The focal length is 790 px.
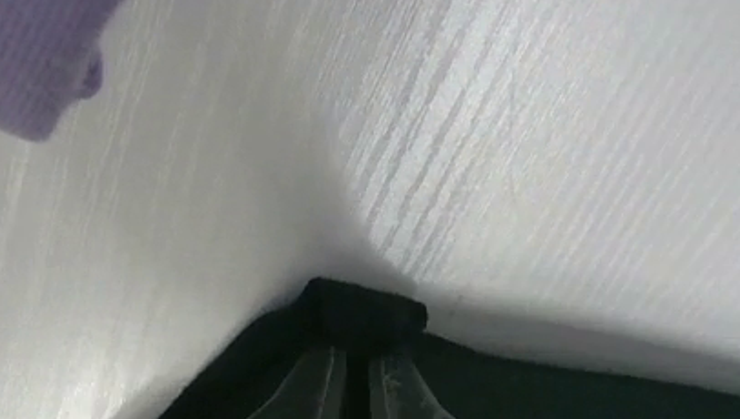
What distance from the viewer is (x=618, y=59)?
0.129 meters

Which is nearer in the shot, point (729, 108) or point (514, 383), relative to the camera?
point (729, 108)

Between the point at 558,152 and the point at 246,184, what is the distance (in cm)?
5.4

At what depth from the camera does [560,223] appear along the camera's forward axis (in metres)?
0.146

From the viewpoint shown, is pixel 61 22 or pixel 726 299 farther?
pixel 726 299

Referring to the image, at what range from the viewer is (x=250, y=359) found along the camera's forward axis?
0.148 m

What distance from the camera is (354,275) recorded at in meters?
0.143

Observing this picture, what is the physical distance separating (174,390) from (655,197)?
0.098 m

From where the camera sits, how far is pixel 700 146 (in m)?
0.142

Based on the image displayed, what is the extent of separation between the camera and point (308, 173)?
0.130 m

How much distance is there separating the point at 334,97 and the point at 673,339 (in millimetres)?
97

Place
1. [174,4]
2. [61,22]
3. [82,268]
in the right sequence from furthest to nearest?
[82,268] → [174,4] → [61,22]

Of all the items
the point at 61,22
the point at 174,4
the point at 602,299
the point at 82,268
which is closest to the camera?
the point at 61,22

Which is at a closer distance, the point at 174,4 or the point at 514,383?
the point at 174,4

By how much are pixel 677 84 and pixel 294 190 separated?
0.067 m

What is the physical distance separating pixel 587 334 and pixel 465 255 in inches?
1.48

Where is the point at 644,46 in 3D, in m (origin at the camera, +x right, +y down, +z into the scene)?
(0.044, -0.026, 0.129)

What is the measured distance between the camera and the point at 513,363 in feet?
0.534

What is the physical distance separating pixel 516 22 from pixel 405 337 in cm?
6.2

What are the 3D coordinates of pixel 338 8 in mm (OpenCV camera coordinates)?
(-5, -29, 116)

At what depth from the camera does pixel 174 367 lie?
147mm

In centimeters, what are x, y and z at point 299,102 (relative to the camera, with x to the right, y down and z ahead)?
(-1.1, -1.6, 12.3)

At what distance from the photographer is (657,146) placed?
0.461ft
